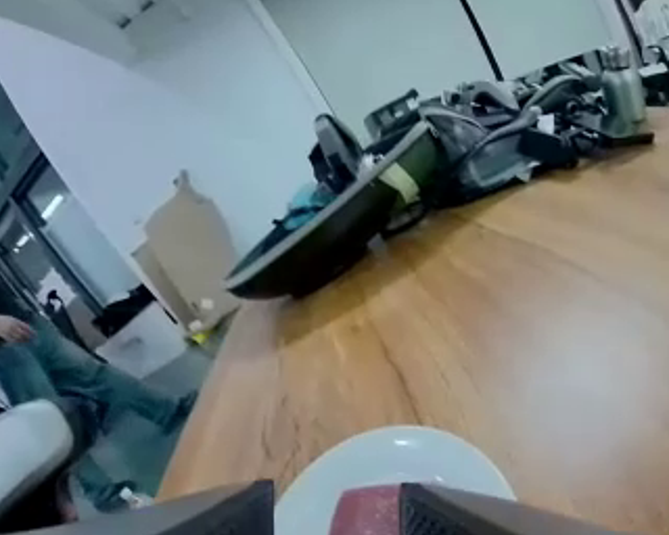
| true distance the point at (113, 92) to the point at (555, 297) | 3.65m |
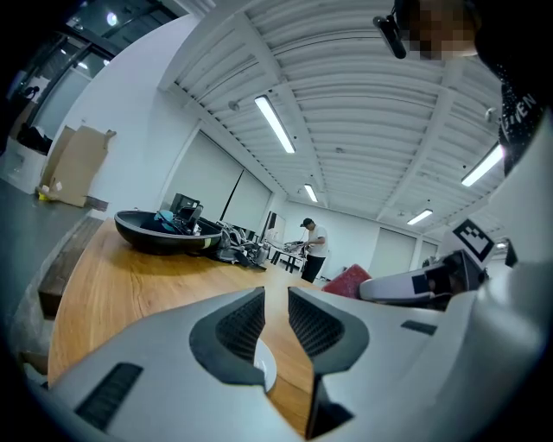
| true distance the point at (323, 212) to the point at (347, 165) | 2.34m |
